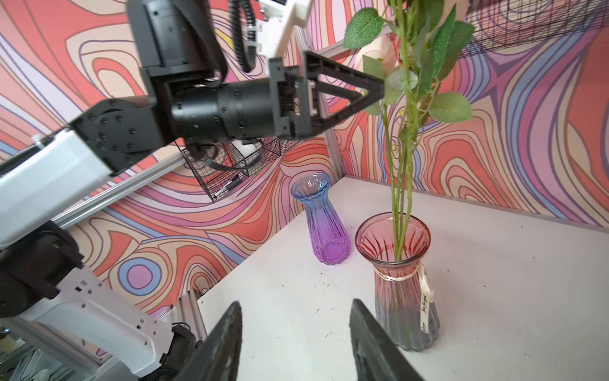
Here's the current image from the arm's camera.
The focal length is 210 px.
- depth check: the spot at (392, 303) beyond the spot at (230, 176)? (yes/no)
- no
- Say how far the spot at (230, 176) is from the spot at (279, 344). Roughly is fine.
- 438 mm
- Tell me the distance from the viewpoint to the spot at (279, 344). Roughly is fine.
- 460 mm
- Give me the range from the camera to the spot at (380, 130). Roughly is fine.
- 734 mm
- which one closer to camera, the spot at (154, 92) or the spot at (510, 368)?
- the spot at (154, 92)
